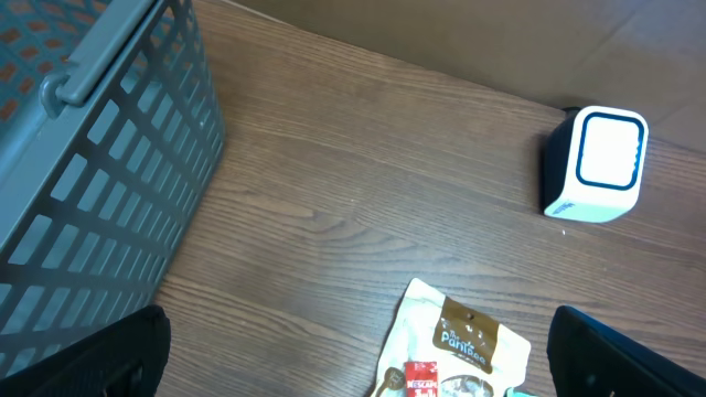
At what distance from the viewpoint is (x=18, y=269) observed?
7.10 inches

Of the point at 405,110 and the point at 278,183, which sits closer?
the point at 278,183

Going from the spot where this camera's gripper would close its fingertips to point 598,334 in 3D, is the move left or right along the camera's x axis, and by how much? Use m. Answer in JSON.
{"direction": "right", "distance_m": 0.051}

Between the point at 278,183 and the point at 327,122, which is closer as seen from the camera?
the point at 278,183

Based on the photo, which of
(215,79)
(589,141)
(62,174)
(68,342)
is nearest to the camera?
(62,174)

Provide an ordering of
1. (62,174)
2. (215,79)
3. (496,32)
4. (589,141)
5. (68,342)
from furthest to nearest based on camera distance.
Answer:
(215,79), (496,32), (589,141), (68,342), (62,174)

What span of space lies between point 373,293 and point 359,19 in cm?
36.3

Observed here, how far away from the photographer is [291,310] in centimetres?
40.1

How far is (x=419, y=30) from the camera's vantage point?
0.472 metres

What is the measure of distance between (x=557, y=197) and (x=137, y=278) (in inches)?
17.68

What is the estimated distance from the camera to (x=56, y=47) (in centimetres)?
40.4

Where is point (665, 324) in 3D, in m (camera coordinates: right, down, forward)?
(0.377, 0.151, 0.428)

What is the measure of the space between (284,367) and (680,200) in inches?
21.90

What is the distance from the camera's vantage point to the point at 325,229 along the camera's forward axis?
1.417ft

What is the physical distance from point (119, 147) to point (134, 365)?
0.193 metres

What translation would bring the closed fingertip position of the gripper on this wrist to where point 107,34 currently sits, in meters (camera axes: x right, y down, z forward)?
(-0.119, -0.114, 0.077)

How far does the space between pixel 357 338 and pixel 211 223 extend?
216mm

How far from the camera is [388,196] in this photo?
1.479ft

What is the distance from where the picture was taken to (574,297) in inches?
16.93

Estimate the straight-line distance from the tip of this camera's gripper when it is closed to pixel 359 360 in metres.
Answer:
0.329

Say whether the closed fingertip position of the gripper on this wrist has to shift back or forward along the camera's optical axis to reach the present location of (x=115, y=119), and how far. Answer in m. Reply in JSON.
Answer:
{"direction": "forward", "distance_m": 0.118}

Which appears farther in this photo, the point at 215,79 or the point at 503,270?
the point at 215,79

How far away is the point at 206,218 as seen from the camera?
0.425 metres

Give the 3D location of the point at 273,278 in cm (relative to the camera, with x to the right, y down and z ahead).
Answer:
(-9.2, 9.0, 41.0)

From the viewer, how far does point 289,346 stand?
390 millimetres

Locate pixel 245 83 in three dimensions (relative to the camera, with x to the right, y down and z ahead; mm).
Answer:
(-147, -158, 484)

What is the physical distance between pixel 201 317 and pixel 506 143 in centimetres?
43.9
